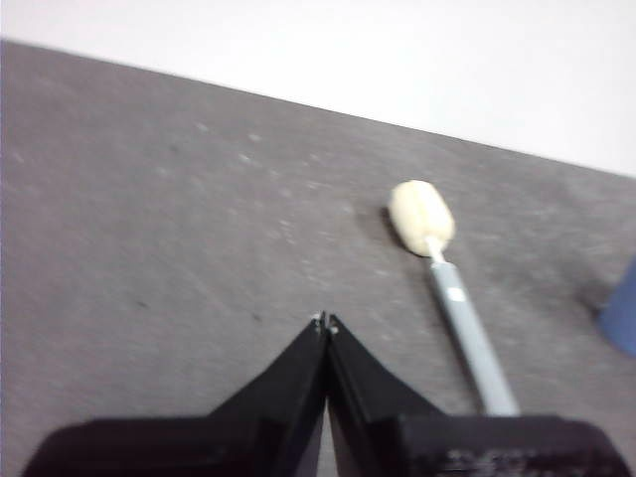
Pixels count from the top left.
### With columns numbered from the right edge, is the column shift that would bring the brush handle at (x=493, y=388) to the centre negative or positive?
positive

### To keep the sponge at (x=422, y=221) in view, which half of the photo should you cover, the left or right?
left

